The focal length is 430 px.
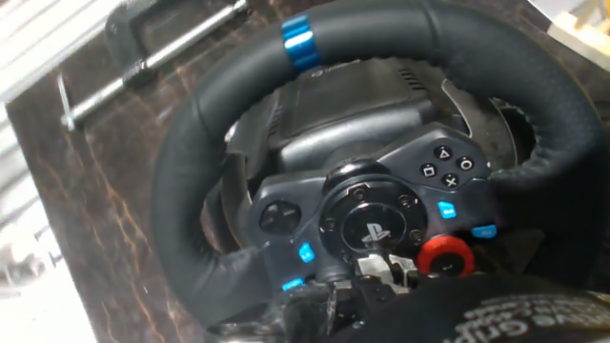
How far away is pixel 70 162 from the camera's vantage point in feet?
1.83

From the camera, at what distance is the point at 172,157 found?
0.764 ft

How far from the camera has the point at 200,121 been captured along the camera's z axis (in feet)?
0.73

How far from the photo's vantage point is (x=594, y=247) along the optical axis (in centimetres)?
26.3

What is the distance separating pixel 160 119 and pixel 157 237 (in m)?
0.32

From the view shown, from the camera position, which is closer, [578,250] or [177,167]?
[177,167]

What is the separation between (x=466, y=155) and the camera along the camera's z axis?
249mm

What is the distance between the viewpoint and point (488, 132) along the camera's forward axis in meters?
0.28

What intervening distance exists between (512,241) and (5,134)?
0.65 metres

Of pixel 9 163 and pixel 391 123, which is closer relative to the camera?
pixel 391 123

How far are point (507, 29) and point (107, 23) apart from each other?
0.55 meters

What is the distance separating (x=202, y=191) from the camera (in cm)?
24.8

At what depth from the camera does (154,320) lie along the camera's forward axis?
471 mm

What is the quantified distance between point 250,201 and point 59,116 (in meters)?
0.42

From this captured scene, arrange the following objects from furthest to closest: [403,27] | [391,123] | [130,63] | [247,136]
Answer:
[130,63] → [247,136] → [391,123] → [403,27]

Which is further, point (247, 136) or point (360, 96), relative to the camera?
point (247, 136)

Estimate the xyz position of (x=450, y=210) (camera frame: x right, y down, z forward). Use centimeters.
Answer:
(8.6, 2.2, 26.7)

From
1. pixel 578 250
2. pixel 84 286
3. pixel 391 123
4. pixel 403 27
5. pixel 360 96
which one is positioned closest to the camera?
pixel 403 27

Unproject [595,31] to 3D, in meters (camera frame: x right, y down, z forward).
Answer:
(0.284, -0.142, 0.431)

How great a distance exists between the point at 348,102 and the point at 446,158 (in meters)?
0.11

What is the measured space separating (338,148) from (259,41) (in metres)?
0.12

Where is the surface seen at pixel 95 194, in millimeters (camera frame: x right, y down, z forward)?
(-266, 25, 535)

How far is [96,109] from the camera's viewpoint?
0.57 m
